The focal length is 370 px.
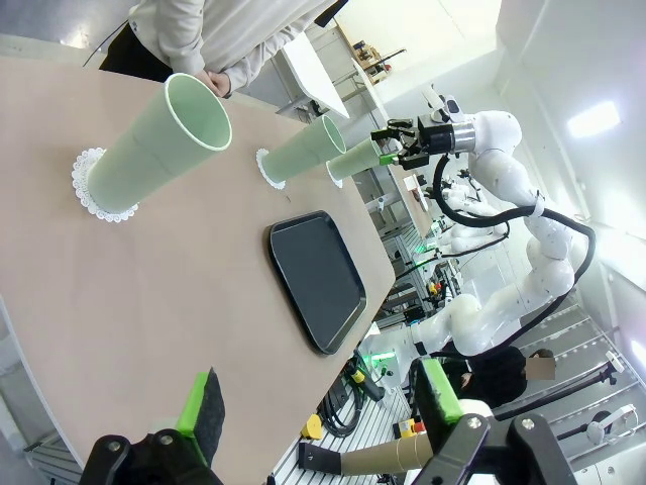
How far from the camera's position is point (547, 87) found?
9.282 ft

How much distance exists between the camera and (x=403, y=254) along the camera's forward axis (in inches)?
109.25

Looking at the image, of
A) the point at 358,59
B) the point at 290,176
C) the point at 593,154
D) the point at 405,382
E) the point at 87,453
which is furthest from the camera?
the point at 358,59

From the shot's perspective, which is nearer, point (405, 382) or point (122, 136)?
point (122, 136)

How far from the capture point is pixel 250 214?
623 millimetres

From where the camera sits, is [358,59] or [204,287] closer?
[204,287]

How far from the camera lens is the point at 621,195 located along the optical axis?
2.430 meters

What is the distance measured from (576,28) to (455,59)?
1.918 m

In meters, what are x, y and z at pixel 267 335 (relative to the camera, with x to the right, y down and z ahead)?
(-0.085, 0.135, 0.540)

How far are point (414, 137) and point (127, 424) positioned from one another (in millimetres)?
723

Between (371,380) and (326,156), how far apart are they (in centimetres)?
69.3

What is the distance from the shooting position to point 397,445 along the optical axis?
0.747m

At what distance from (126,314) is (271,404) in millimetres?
247

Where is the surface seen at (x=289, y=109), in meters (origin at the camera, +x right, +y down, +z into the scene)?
(-0.167, -0.662, 1.673)

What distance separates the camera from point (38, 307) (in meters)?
0.250

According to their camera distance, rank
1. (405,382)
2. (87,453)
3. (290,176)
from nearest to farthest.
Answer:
(87,453)
(290,176)
(405,382)

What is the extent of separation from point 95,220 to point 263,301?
29.3cm

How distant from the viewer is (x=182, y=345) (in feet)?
1.277

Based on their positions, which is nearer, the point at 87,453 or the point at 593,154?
the point at 87,453

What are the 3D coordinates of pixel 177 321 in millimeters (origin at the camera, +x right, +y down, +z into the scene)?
(-170, 86, 395)

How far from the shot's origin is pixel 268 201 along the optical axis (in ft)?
2.283

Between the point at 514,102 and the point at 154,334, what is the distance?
16.266 feet

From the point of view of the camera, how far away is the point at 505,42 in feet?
10.339
